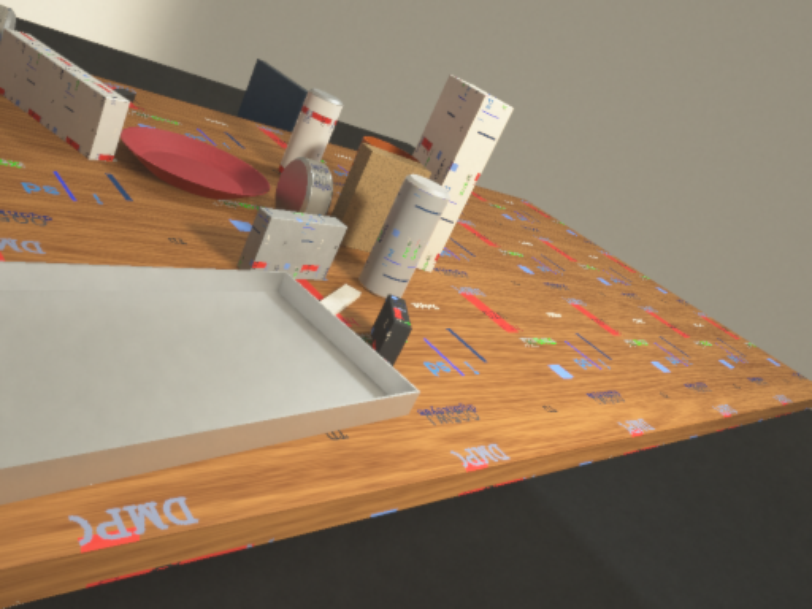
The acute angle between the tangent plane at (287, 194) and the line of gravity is 0 deg.
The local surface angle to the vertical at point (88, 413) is 90 deg.
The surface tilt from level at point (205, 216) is 0 deg.
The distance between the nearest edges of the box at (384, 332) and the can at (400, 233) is 89 mm.
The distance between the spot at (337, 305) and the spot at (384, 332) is 79 mm.
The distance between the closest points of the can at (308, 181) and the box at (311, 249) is 79 mm.
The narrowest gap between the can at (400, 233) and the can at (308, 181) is 81 mm.
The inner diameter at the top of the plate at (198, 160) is 176 mm.
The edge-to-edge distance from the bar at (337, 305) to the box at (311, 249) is 22 mm.
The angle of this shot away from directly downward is 70 deg.
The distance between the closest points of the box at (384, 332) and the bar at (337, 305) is 36 mm.
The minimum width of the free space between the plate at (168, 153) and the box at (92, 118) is 6 mm.
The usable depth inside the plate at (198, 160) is 19 mm.
